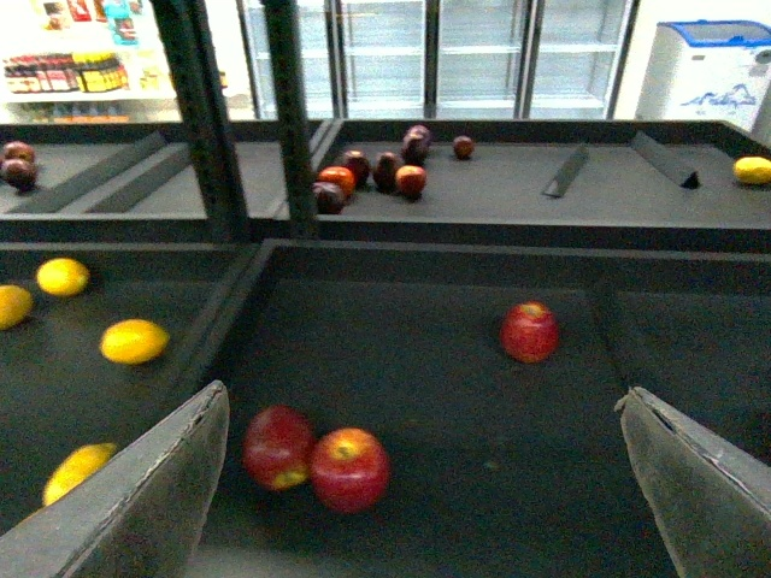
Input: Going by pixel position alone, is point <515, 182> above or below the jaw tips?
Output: above
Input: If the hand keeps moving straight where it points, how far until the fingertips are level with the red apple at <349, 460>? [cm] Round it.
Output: 26 cm
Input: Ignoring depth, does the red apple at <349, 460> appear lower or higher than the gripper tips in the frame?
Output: lower
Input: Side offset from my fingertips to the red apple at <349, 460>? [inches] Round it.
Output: left 2 in
